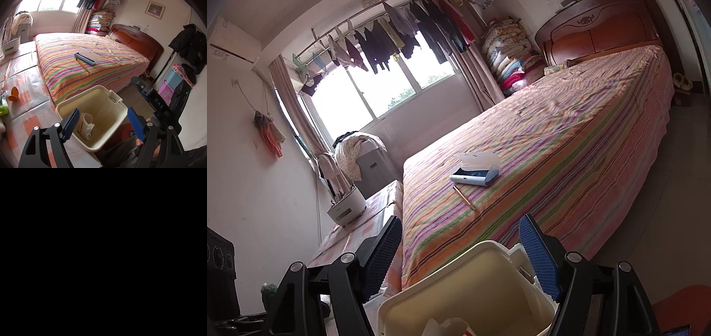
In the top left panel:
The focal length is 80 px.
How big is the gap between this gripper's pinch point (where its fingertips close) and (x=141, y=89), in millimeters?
88

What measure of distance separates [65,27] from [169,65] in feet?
9.839

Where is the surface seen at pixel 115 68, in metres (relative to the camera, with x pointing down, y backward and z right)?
(-0.137, -0.549, 0.083)

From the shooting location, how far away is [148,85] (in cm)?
162.6

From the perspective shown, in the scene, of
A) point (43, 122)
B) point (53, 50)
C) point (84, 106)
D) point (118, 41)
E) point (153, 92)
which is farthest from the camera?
point (118, 41)

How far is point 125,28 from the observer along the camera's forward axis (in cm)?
179.0

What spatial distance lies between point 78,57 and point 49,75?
0.679 ft

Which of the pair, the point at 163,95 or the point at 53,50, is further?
the point at 163,95

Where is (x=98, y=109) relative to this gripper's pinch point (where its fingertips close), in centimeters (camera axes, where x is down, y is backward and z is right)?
(7.1, -24.7, -2.1)

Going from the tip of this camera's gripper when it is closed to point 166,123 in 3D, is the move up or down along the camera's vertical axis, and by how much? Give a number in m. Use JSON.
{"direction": "down", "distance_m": 0.030}

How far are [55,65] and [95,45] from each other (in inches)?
23.64

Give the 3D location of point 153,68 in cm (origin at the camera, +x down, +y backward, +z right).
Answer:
(-50.1, -172.0, 130.4)

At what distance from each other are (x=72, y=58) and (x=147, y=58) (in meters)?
1.840

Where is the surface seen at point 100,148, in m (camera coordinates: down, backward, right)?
(0.154, -0.160, -0.008)

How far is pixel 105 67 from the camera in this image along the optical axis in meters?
0.482

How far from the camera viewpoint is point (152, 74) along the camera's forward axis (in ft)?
5.874

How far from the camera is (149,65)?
5.713 feet

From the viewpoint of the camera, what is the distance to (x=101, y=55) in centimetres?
60.5

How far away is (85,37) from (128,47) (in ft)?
4.051

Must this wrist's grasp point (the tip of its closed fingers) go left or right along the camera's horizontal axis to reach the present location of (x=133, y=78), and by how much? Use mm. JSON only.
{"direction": "right", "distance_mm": 72}

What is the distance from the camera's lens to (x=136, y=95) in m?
1.258

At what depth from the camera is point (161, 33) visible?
49.28 inches

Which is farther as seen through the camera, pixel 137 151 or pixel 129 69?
pixel 129 69

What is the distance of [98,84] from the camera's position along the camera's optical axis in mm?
461

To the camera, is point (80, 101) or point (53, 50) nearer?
point (80, 101)

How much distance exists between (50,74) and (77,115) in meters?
0.303

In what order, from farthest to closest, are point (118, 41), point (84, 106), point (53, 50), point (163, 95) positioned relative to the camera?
point (118, 41)
point (163, 95)
point (53, 50)
point (84, 106)
